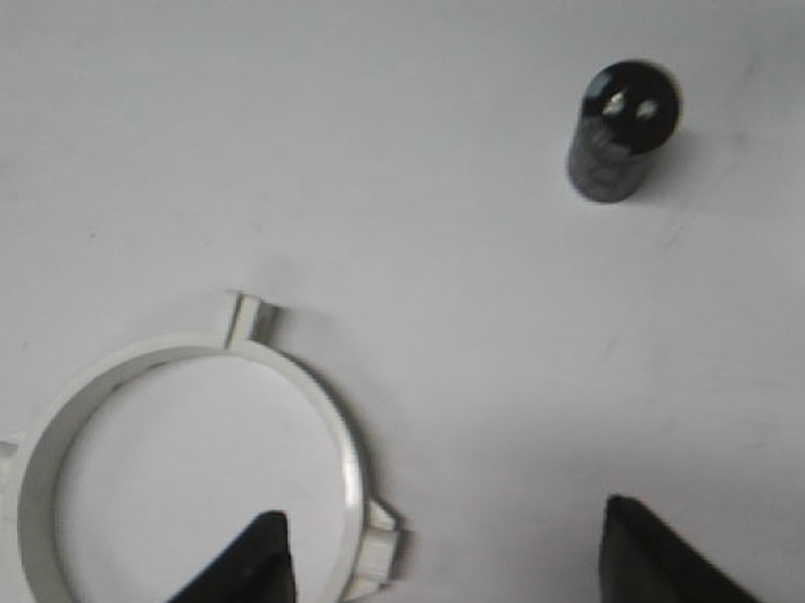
> With the gripper opened to 5.7 cm, will the cylinder fit between the fingers?
Yes.
> what length is the cylinder
Give it in centimeters. Answer in a sentence.
I make the cylinder about 5.2 cm.
> depth from camera for the cylinder
Give it in centimeters. Tell me briefly.
Looks like 23.5 cm.
